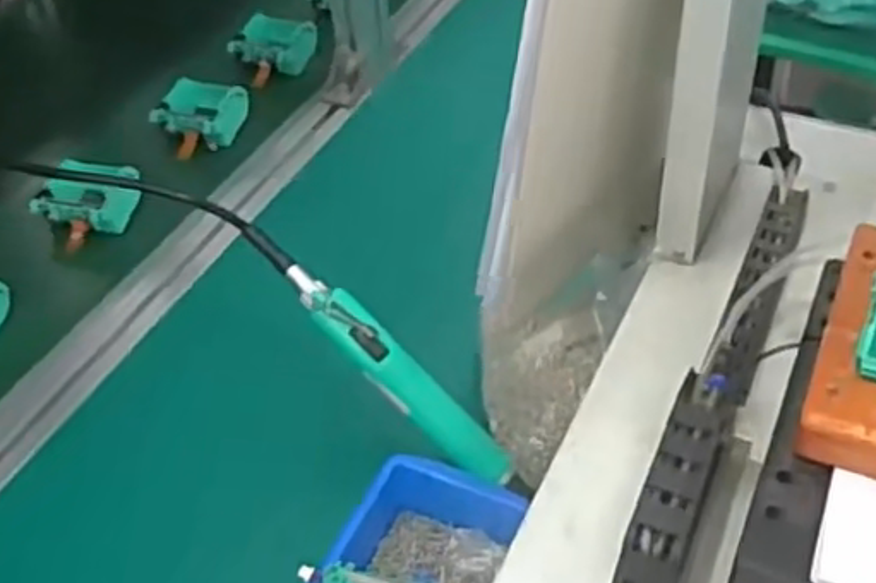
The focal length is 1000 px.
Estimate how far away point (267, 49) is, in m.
1.02
